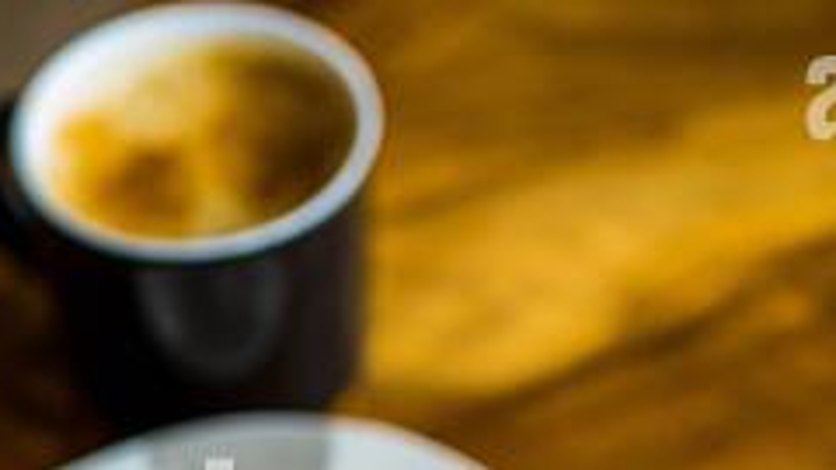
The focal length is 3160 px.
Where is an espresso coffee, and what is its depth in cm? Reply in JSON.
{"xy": [203, 141], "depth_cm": 61.2}
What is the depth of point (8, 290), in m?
0.658
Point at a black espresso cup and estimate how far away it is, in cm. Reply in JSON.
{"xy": [186, 276], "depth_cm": 57.9}
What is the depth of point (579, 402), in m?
0.617
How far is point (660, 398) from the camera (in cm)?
61.5
